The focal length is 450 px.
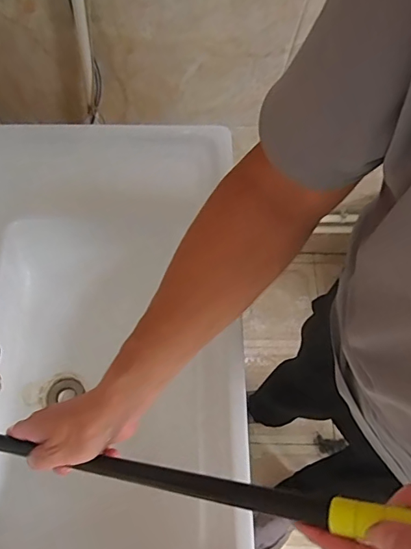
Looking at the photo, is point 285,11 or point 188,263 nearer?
point 188,263

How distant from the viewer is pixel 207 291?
15.54 inches

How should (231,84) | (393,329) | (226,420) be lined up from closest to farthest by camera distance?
(393,329), (226,420), (231,84)

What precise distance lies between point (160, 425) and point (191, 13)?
27.84 inches

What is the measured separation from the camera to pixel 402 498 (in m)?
0.291

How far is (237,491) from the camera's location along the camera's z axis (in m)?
0.329

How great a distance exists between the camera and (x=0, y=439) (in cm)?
45.7

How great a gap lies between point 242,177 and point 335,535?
0.280 metres

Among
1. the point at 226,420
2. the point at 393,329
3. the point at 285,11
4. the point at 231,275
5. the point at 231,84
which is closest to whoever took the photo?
the point at 393,329

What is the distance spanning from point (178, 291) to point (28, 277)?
373mm

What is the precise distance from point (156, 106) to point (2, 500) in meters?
0.811

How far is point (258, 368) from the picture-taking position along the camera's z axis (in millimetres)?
1467

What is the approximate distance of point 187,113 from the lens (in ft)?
3.414

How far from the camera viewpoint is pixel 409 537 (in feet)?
0.838

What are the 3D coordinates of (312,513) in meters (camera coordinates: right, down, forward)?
(0.071, 0.164, 0.305)

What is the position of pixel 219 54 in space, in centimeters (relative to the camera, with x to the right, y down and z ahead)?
(1.5, -40.7, 94.2)

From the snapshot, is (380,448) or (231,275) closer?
(231,275)

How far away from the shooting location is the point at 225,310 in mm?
409

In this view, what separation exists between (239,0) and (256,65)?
0.133m

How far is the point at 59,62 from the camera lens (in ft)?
3.014

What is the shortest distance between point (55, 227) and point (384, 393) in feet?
1.649

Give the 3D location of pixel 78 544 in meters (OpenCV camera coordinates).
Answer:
(-0.158, 0.340, 0.513)
